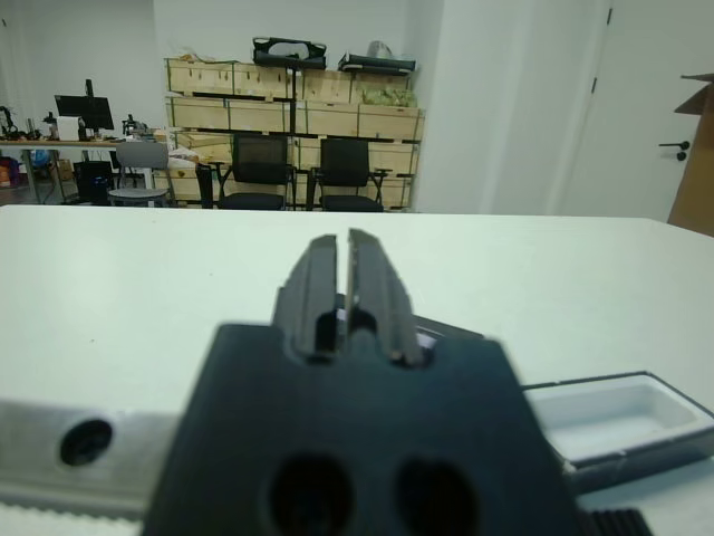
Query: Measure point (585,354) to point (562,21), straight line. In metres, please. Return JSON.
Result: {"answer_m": 3.22}
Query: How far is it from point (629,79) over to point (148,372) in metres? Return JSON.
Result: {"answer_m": 3.21}
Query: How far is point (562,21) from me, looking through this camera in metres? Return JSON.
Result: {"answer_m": 2.38}
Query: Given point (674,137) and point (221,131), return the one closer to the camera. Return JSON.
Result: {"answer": "point (674,137)"}
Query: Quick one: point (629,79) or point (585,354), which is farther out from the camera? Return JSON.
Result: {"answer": "point (629,79)"}
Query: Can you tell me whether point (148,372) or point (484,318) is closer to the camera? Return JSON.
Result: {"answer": "point (148,372)"}
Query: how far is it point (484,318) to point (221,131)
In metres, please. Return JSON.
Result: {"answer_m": 2.88}
